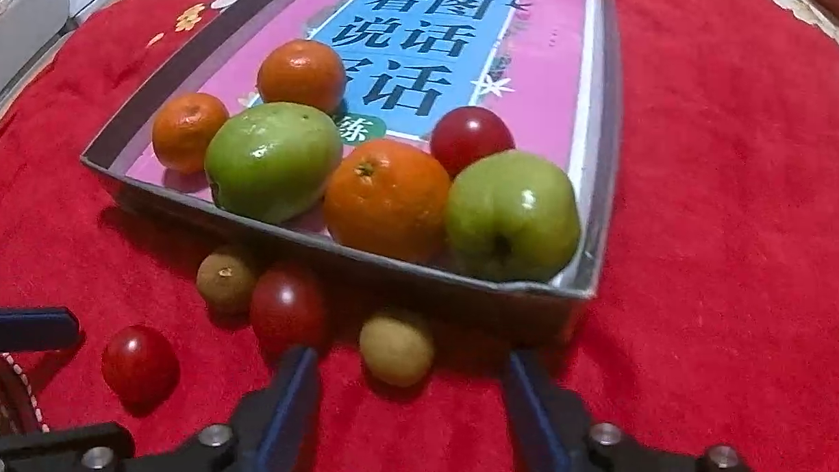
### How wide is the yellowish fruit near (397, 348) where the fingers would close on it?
0.9 in

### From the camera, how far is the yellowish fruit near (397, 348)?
4.7 in

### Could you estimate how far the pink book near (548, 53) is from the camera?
8.1 in

